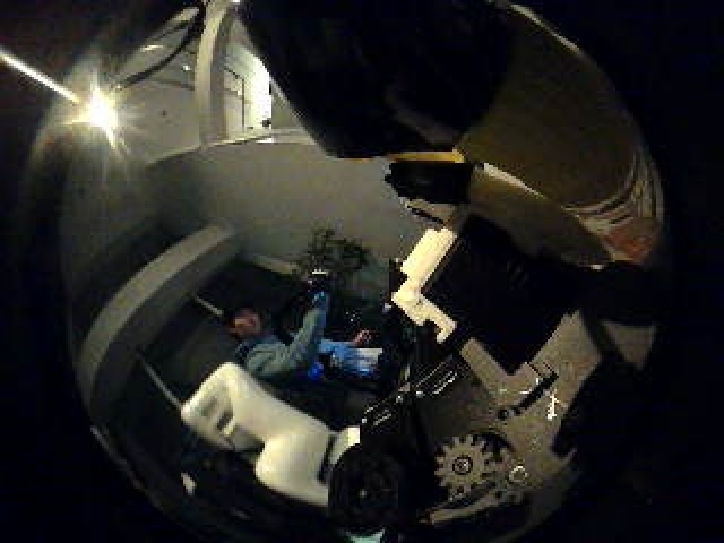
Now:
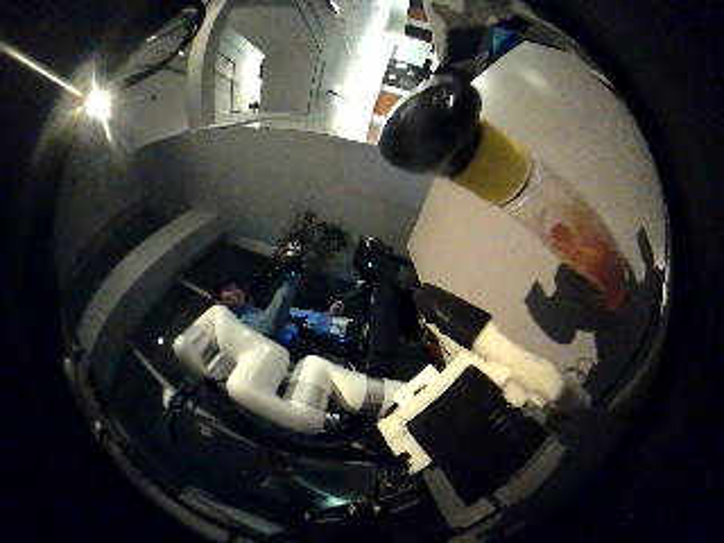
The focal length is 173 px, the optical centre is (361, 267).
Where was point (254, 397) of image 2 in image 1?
[291, 490]
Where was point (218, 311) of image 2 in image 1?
[231, 372]
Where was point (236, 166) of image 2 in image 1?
[252, 182]
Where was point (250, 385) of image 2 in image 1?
[285, 479]
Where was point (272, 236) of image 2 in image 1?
[291, 254]
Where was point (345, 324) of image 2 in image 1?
[375, 357]
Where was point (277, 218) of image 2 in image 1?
[295, 235]
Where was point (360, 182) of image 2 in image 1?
[382, 196]
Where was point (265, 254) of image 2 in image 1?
[283, 272]
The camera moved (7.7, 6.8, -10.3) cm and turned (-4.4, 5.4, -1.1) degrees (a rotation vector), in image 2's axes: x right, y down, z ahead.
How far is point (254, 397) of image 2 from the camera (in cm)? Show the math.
Same point in image 1: (291, 490)
Lens distortion: too large to triangulate
Depth by eye ≈ 22.1 cm
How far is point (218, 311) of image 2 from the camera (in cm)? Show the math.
Same point in image 1: (231, 372)
Lens distortion: too large to triangulate
Depth by eye ≈ 32.4 cm
